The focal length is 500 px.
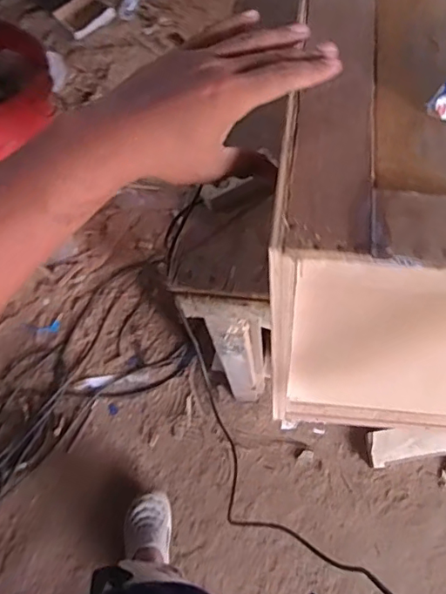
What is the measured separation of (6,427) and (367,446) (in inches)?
44.92

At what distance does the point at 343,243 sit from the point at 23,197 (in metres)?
0.213

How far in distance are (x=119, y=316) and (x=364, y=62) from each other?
1536 millimetres

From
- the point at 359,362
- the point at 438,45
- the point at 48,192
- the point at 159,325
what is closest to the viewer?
the point at 48,192

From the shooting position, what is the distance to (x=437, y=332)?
0.502 metres

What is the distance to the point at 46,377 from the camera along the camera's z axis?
180.0 cm

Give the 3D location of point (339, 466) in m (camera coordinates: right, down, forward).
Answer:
(0.372, 0.528, 1.539)

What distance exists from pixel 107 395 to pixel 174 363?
0.232 metres

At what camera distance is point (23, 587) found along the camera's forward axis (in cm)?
153.1

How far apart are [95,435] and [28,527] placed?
295mm

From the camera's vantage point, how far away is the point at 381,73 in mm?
426

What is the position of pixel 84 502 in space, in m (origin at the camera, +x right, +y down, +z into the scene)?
(-0.389, 0.608, 1.609)

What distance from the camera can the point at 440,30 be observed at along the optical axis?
17.67 inches

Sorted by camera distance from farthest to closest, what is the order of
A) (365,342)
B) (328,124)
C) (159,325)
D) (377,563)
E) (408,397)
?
1. (159,325)
2. (377,563)
3. (408,397)
4. (365,342)
5. (328,124)

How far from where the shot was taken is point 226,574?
1.470m

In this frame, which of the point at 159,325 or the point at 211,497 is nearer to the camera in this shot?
the point at 211,497

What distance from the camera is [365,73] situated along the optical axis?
0.425 metres

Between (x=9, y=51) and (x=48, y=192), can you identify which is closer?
(x=48, y=192)

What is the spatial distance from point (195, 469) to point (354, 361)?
3.696 ft

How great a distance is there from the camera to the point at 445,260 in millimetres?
329

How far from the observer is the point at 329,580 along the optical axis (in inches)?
55.78

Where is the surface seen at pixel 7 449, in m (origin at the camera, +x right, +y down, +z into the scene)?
(-0.640, 0.471, 1.715)

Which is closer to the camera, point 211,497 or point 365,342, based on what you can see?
point 365,342
